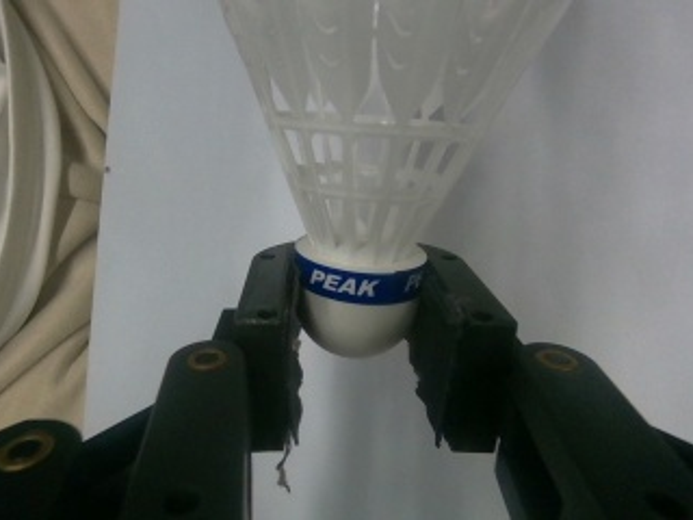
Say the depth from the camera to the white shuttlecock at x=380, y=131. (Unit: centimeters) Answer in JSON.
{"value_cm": 6.8}
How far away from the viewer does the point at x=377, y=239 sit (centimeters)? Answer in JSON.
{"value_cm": 7.8}
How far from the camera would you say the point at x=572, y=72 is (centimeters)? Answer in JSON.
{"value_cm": 20.9}
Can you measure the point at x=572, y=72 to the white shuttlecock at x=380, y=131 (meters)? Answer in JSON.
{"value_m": 0.179}
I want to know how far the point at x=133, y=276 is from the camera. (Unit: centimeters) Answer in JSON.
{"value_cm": 18.1}
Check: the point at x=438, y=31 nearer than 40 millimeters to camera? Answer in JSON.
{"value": false}
